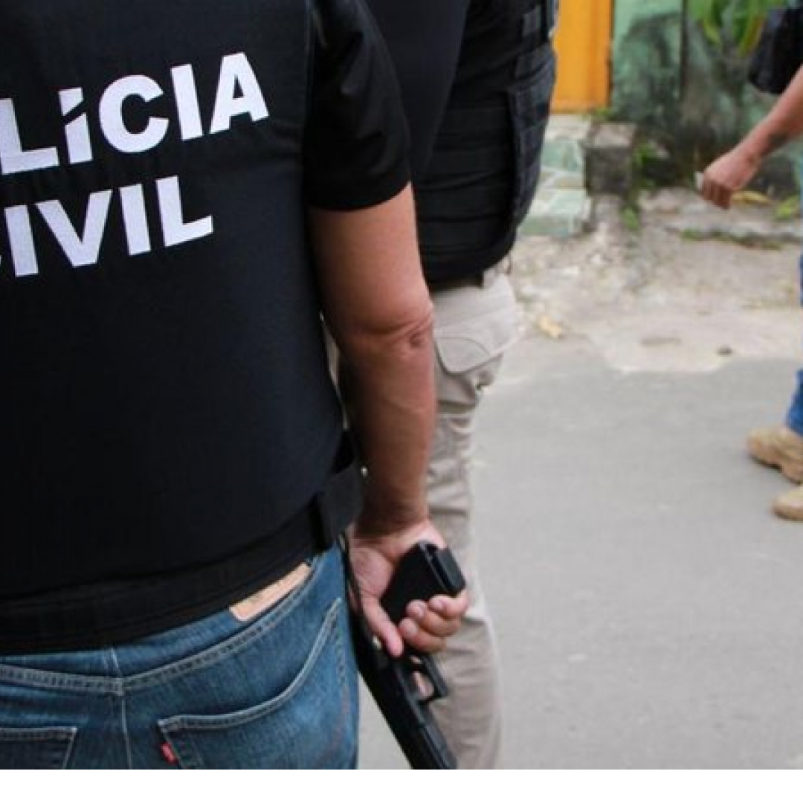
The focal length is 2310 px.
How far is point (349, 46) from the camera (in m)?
1.89
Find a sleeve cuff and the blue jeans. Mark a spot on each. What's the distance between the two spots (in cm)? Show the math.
Sleeve cuff: at (360, 192), depth ~ 193.8 cm
Blue jeans: at (137, 697), depth ~ 192.3 cm
Offset in the image plane ~ 46.1 cm
Depth offset = 193.8 - 192.3 = 1.5 cm
Total distance = sqrt(offset in the image plane**2 + depth offset**2) = sqrt(46.1**2 + 1.5**2) = 46.1 cm
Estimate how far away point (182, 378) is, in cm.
187.0
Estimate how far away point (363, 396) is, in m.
2.12
